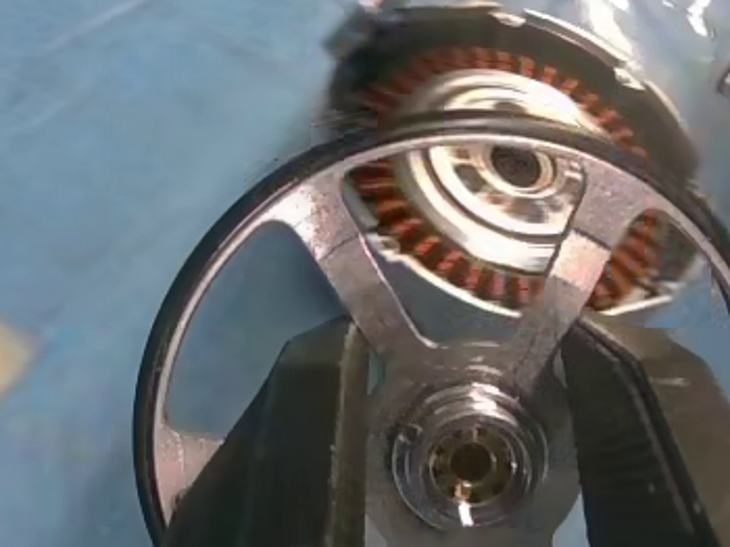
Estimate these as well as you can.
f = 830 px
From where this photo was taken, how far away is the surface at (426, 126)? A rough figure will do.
It's 9 centimeters away.
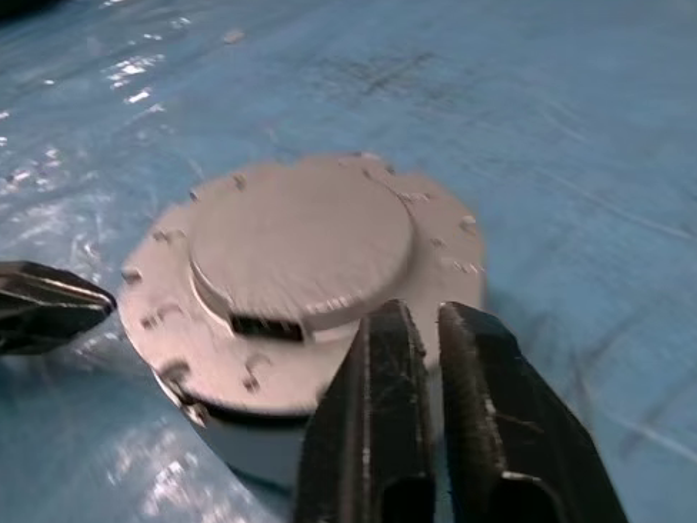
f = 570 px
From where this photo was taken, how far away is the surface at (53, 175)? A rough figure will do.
It's 33 centimeters away.
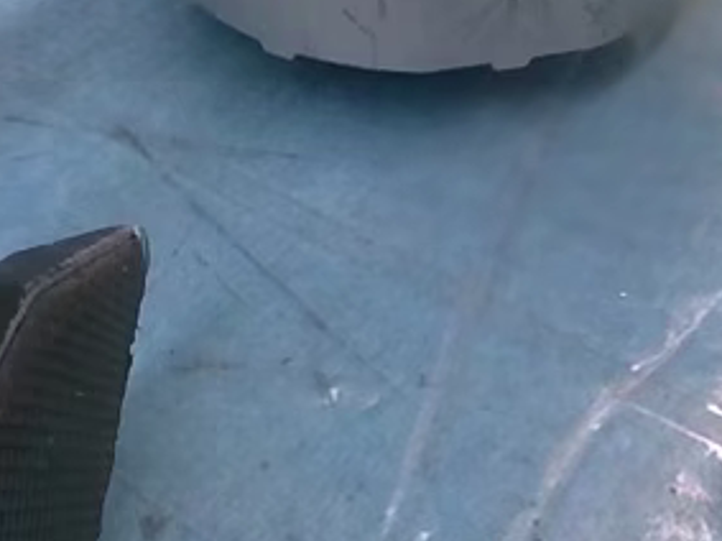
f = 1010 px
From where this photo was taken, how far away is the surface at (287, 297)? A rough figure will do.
It's 13 centimeters away.
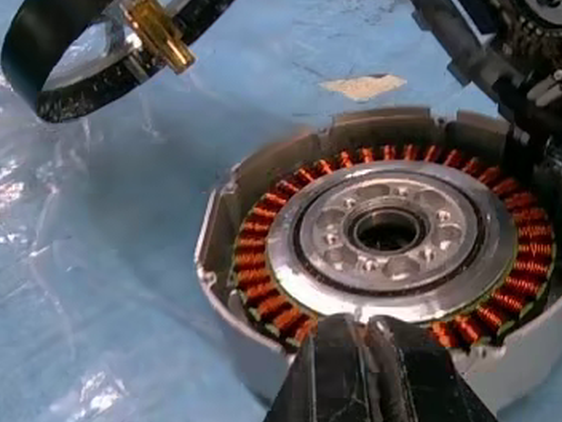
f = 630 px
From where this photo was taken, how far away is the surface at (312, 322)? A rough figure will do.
It's 14 centimeters away.
